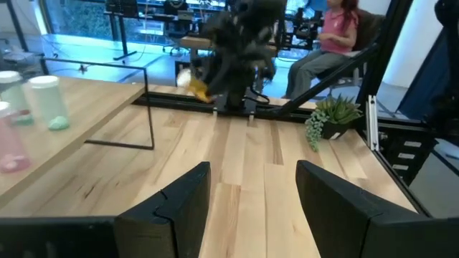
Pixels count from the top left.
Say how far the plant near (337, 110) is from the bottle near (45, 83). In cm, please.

roughly 56.7 cm

